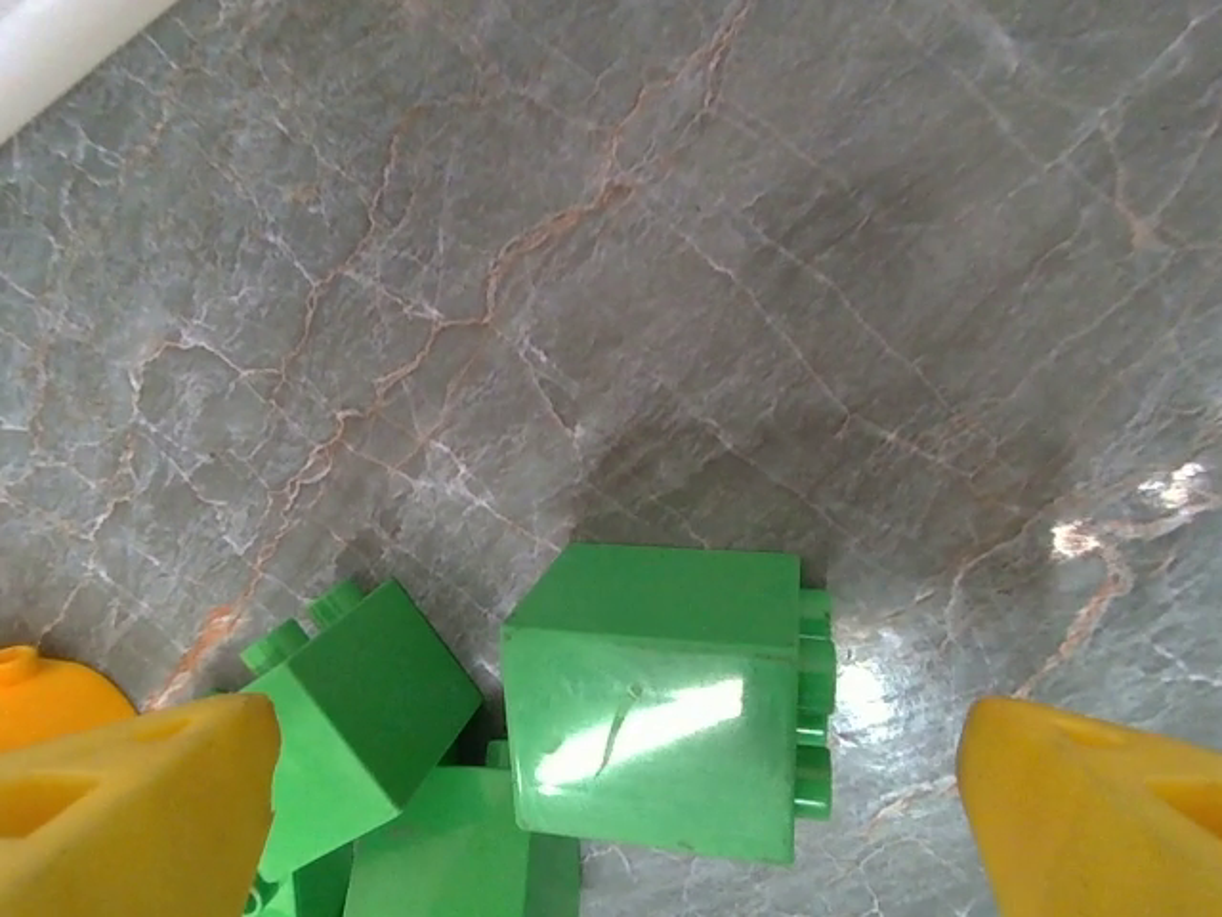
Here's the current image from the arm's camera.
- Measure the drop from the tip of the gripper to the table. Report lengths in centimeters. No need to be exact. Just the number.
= 3
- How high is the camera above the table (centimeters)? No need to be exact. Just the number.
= 11
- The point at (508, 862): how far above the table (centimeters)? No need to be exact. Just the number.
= 2
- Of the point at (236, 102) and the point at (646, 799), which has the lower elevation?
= point at (236, 102)
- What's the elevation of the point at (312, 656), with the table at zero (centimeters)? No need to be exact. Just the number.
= 3
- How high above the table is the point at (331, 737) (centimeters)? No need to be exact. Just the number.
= 3
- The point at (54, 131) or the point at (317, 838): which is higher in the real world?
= point at (317, 838)
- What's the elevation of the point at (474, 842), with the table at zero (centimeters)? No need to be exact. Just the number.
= 2
